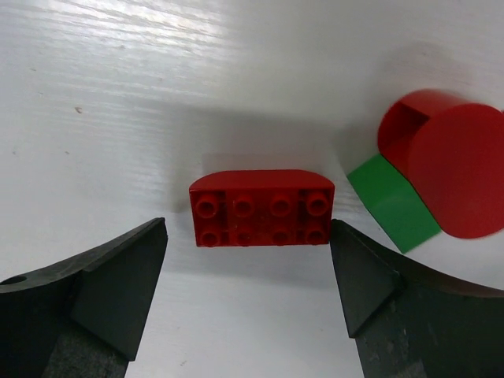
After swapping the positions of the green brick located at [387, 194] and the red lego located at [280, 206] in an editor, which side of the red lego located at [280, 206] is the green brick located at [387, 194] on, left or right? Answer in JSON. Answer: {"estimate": "left"}
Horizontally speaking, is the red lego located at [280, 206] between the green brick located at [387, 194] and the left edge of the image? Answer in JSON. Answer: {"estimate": "yes"}
